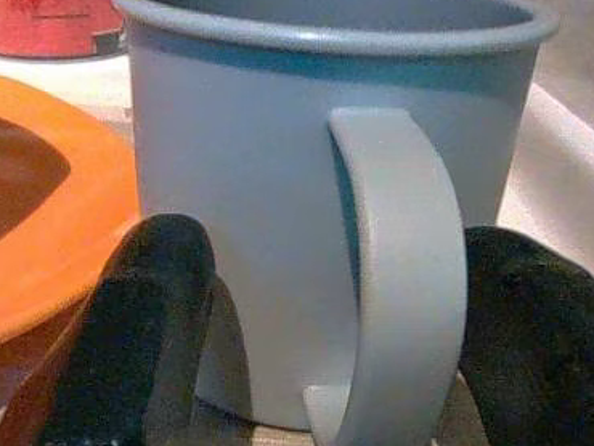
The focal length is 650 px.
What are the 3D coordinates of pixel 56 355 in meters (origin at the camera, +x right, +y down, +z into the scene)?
(-0.025, 0.014, 0.067)

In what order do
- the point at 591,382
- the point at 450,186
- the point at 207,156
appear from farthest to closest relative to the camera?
1. the point at 207,156
2. the point at 450,186
3. the point at 591,382

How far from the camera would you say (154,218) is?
4.31 inches

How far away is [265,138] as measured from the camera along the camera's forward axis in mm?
97

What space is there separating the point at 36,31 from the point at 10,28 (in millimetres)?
16

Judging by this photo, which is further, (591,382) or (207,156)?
(207,156)

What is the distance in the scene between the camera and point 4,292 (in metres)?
0.143

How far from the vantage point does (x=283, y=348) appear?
0.380 feet

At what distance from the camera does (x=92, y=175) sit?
0.207 m

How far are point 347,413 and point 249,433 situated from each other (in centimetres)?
4.8

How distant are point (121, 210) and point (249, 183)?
0.087m

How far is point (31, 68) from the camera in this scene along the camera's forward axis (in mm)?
380

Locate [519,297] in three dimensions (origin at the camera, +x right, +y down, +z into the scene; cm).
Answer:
(2.6, 0.9, 7.7)

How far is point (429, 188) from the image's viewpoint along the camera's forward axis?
0.277ft

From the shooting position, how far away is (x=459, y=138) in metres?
0.105

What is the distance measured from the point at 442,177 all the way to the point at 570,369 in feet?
0.099

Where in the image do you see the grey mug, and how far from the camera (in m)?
[317, 178], 0.097 m

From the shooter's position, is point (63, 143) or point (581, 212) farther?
point (63, 143)
